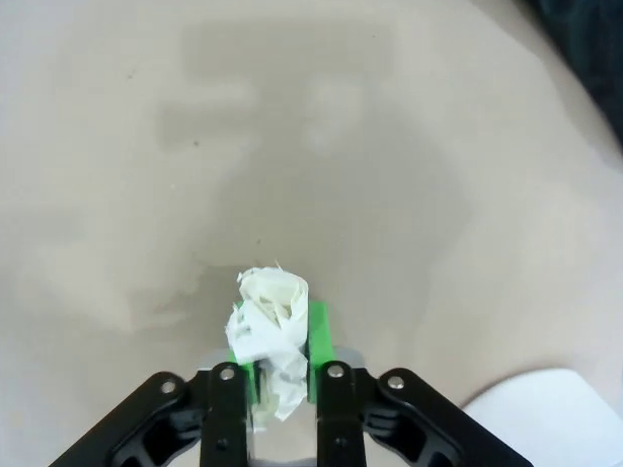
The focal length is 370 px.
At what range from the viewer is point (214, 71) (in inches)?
4.79

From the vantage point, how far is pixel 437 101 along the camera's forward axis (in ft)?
0.44

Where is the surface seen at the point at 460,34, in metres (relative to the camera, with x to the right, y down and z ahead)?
(0.060, -0.081, 0.126)

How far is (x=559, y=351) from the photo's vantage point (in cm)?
19.8

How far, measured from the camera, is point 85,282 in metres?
0.14

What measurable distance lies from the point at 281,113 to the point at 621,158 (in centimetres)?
19.1

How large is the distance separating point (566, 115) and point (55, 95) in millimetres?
228

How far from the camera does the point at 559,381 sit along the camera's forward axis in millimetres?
185

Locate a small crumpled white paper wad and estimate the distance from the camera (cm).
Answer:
[268,328], 11.5 cm

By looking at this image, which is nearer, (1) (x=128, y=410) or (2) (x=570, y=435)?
(1) (x=128, y=410)

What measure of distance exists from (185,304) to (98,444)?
86 mm

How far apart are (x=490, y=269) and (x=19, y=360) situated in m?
0.26

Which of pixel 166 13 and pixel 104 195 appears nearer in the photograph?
pixel 166 13

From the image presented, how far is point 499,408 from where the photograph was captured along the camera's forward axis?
18.0 centimetres

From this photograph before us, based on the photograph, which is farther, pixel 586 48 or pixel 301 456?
pixel 301 456

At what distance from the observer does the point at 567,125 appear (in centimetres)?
14.4

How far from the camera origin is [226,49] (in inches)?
4.69

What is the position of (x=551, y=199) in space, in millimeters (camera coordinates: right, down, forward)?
(120, -18, 157)
